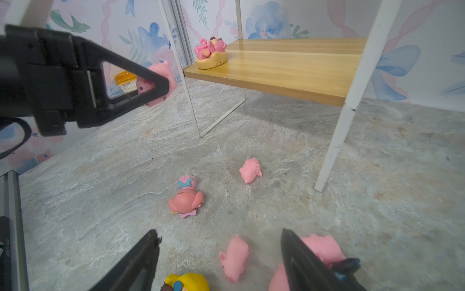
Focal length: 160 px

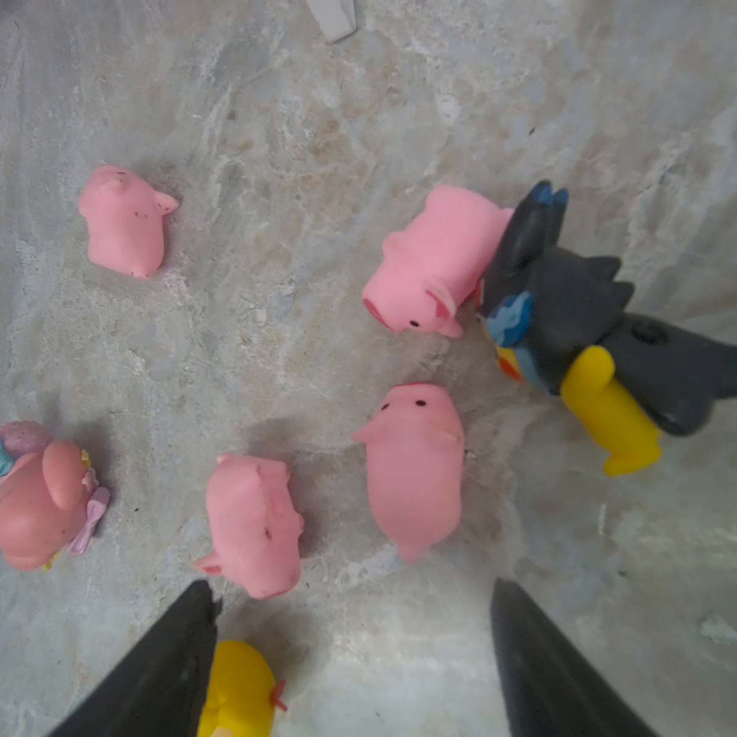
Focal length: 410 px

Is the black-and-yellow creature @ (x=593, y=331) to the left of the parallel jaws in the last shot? no
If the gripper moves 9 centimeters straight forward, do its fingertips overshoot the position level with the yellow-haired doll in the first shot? yes
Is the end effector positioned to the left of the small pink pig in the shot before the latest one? yes
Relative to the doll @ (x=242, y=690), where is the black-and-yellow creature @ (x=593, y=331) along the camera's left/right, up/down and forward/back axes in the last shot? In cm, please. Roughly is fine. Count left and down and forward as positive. -9, -11, -4
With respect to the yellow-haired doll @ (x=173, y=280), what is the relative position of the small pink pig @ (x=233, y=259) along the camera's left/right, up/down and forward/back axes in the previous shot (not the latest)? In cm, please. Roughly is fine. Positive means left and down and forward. -7, -2, +1
